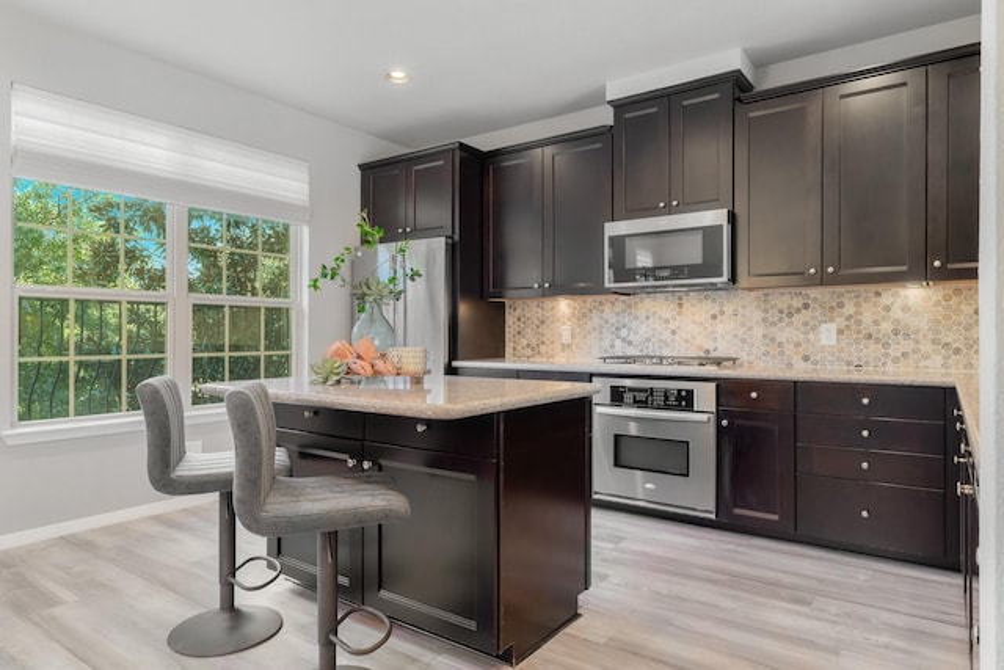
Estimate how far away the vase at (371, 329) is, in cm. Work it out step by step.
Opposite edges: (378, 302), (378, 350)
Real size ≈ 20.4 cm
Size in pixels = 350 − 302 = 48 px
Focal length ≈ 610 px
Depth = focal length × real size ÷ size in pixels = 610 × 20.4 ÷ 48 = 259.2 cm
